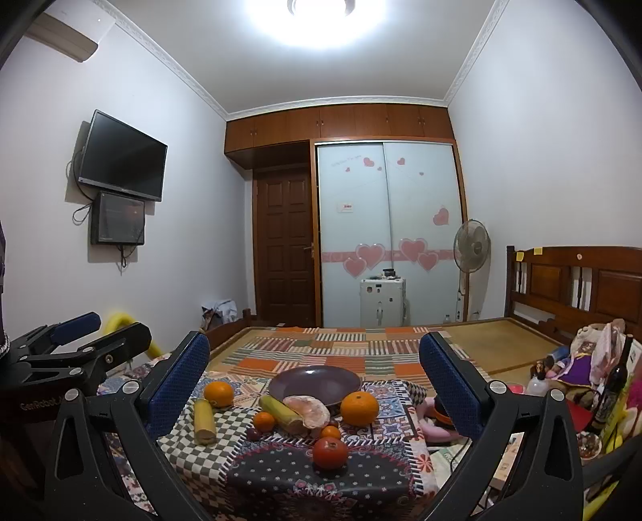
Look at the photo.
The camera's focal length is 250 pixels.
1. Between the surface at 257,441 and the surface at 430,426, what's the distance?
a: 44 cm b: 86 cm c: 23 cm d: 168 cm
a
2. Estimate the camera's range to the surface at 323,414.
a: 17 cm b: 34 cm
b
3. does the surface at 433,208 sit closer to the lens than the surface at 257,441 does
a: No b: Yes
a
